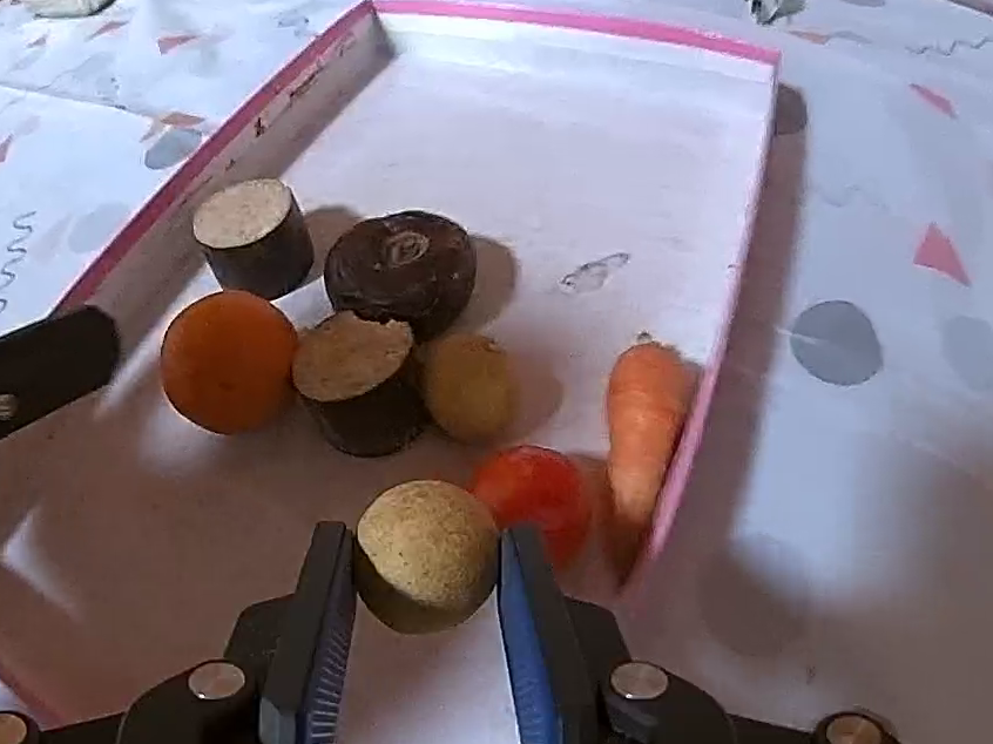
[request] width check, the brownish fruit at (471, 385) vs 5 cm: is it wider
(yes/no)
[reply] No
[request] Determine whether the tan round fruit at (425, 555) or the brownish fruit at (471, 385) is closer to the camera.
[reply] tan round fruit
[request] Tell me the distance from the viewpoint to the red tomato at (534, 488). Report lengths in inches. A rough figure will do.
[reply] 6
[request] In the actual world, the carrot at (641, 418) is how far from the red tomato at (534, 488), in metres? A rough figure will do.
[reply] 0.03
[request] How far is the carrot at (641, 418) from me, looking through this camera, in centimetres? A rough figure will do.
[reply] 17
